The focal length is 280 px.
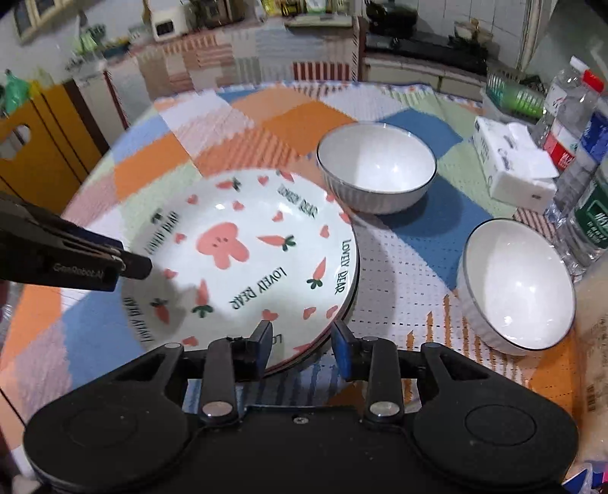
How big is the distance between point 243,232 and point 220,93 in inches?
16.80

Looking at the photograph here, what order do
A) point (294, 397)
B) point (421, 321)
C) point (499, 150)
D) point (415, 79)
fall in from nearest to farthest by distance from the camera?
point (294, 397), point (421, 321), point (499, 150), point (415, 79)

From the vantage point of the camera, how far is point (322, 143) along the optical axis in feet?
0.889

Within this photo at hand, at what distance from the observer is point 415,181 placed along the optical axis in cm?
26.7

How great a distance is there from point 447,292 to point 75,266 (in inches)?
10.93

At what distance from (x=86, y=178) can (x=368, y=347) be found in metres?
0.751

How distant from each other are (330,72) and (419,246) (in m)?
1.134

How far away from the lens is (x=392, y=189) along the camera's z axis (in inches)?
11.39

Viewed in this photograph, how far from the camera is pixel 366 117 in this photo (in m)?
0.401

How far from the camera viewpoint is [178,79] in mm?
1113

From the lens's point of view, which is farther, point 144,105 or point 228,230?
point 144,105

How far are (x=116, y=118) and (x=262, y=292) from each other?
5.860 ft

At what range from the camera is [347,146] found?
0.292 metres

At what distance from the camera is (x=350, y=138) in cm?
29.0

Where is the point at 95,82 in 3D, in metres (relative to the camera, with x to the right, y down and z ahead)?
(-1.202, -1.064, 1.063)

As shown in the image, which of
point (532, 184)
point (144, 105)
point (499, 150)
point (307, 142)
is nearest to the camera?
point (532, 184)

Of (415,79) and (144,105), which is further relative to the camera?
(144,105)

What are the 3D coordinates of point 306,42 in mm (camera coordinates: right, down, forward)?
(23, -935, 927)

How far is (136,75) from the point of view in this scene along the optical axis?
107.1 centimetres

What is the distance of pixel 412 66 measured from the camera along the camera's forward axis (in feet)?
3.078

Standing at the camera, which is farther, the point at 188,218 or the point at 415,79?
the point at 415,79

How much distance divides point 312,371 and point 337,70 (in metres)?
1.249

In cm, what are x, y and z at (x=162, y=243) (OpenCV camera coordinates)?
(-13.4, -2.0, 25.0)
